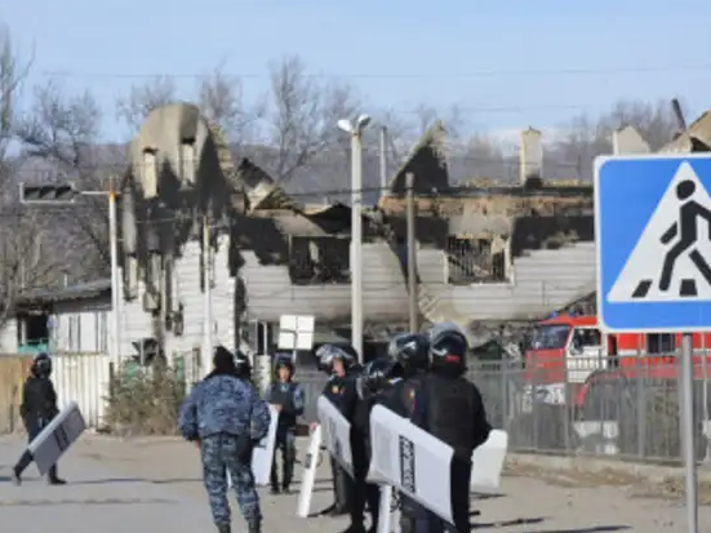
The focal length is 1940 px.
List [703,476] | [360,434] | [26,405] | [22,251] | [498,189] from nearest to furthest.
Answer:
[360,434] < [703,476] < [26,405] < [498,189] < [22,251]

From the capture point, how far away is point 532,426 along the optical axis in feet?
98.8

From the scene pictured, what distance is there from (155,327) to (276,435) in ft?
119

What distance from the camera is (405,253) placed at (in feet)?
181

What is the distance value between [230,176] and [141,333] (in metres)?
8.98

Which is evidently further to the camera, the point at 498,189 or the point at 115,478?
the point at 498,189

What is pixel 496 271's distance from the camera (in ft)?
187

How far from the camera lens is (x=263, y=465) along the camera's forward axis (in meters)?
23.9

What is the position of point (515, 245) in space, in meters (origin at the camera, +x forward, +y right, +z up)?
(56.73, 4.68, 0.60)

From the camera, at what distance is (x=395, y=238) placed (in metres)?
55.1

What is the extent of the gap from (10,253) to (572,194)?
23.5m

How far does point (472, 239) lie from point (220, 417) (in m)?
40.1

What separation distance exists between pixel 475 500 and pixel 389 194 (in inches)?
1286

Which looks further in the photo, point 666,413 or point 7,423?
point 7,423

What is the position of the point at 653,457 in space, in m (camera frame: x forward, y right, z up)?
(25.13, 3.86, -2.47)

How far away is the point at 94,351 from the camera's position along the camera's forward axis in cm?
6285

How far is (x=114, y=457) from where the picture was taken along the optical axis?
127ft

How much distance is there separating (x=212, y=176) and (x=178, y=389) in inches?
339

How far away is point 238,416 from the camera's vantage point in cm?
1750

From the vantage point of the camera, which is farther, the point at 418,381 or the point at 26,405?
the point at 26,405

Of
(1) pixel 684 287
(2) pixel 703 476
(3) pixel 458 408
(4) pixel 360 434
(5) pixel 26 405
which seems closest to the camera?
(1) pixel 684 287

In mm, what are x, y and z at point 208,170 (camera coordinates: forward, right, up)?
(56117, -4244, 2755)

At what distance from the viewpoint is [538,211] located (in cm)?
5675
